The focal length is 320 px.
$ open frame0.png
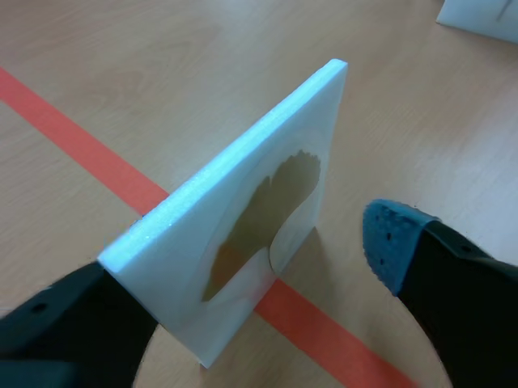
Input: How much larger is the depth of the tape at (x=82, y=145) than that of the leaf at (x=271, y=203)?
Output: 10.6 centimeters
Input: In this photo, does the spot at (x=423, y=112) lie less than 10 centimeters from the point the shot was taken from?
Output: nope
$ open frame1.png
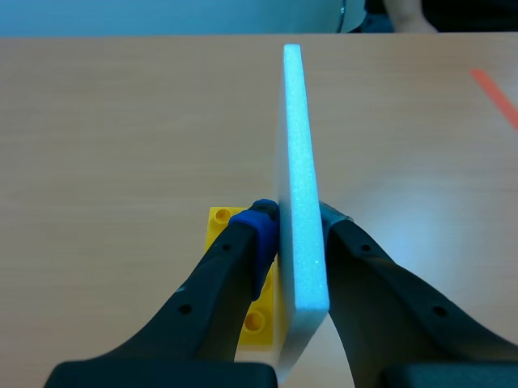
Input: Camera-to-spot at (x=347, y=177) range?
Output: 28.8 centimeters
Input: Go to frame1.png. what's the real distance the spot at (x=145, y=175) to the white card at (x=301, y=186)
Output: 22.3 centimeters
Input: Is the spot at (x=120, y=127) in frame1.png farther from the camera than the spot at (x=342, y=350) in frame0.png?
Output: yep
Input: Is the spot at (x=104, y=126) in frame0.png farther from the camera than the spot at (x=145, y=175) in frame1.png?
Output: nope
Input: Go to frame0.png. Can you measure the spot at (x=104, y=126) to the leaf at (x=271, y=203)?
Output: 17.0 centimeters
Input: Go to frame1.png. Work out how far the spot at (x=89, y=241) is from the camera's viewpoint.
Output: 24.7 centimeters
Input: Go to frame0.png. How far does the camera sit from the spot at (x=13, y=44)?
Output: 28.0 centimeters
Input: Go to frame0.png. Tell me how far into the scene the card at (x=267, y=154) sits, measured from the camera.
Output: 8.7 centimeters
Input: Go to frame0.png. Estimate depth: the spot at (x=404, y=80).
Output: 24.5 centimeters
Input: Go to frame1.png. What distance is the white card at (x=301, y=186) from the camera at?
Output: 9.5 centimeters
